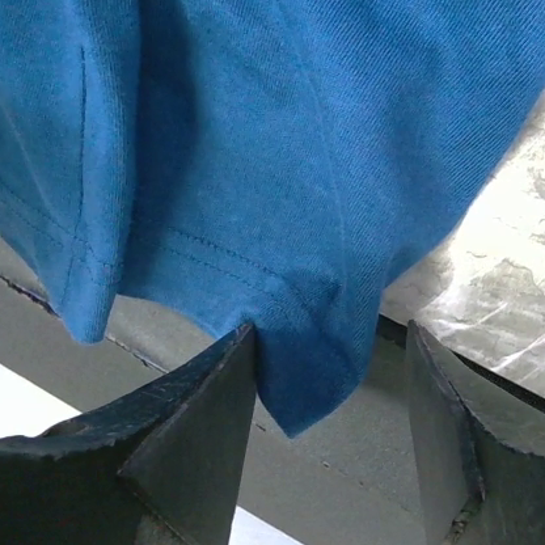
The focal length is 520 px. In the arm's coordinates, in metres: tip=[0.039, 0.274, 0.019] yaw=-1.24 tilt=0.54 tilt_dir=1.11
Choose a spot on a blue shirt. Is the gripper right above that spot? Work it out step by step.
Blue shirt: pixel (228, 143)
Spot straight below the gripper: (329, 338)
Error right in the image ≈ -0.030 m
Error up in the image ≈ 0.054 m
Image right, in the arm's axes = (cos(yaw), sin(yaw)) = (cos(-1.24), sin(-1.24)) = (0.325, -0.946)
Image up, in the arm's axes = (-sin(yaw), cos(yaw)) = (0.946, 0.325)
Move = error right × image right + error up × image up = -0.030 × (0.325, -0.946) + 0.054 × (0.946, 0.325) = (0.041, 0.046) m
Goal = tip + move = (0.039, 0.274) + (0.041, 0.046) = (0.080, 0.320) m
Distance to move = √(0.041² + 0.046²) = 0.062 m
Lined up (within 0.02 m)? 0.062 ≥ 0.02, so no
